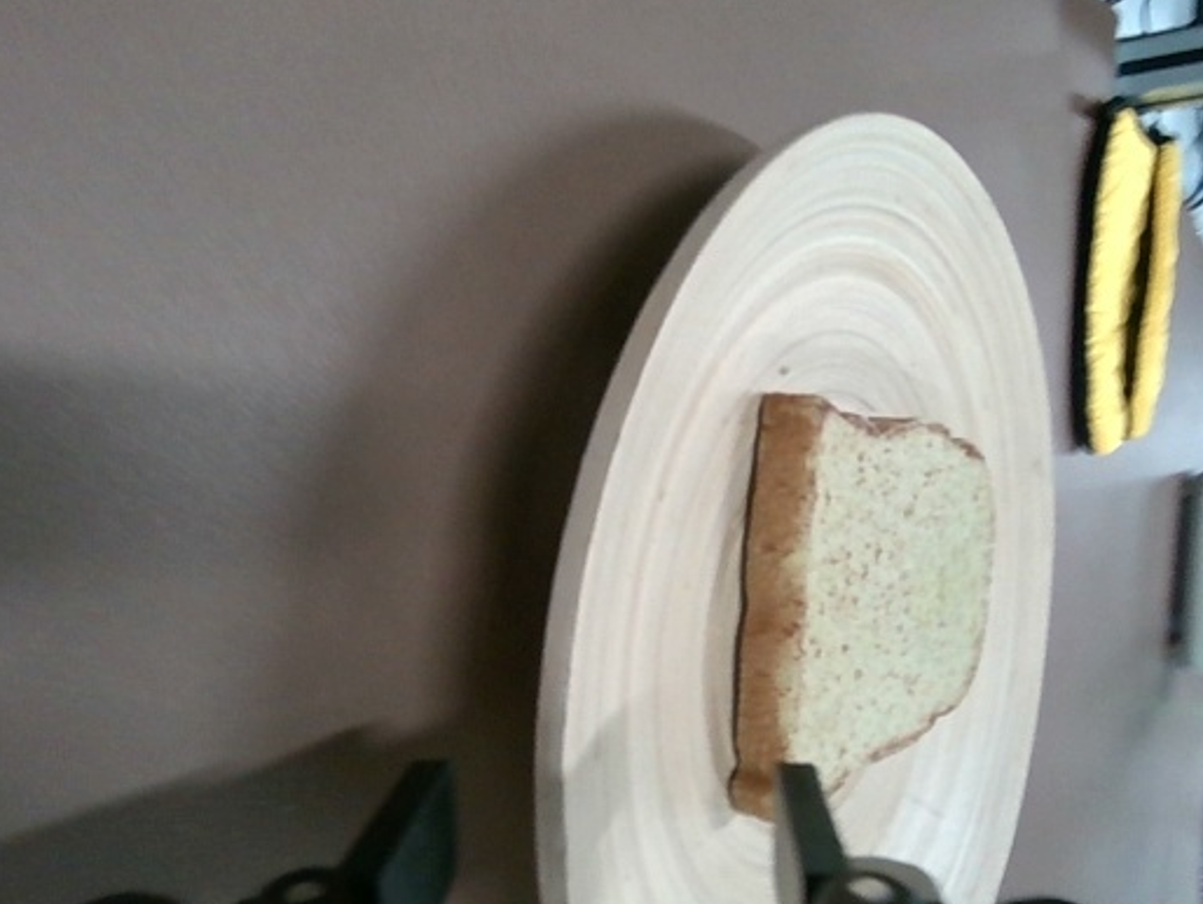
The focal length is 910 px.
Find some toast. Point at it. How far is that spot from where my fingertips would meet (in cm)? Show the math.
Where the fingertips would meet: at (612, 842), depth ≈ 16.4 cm
Toast: at (871, 610), depth ≈ 28.1 cm
Ahead = object depth - fingertip depth = 28.1 - 16.4 = 11.7 cm
Right of the fingertips ≈ 7.3 cm
Down from the fingertips ≈ -2.8 cm
Total distance = √(ahead² + right² + down²) = √(11.7² + 7.3² + (-2.8)²) = 14.1 cm
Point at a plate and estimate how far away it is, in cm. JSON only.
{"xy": [850, 279], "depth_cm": 26.9}
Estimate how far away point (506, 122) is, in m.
0.194
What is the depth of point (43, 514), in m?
0.129
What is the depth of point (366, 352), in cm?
17.0
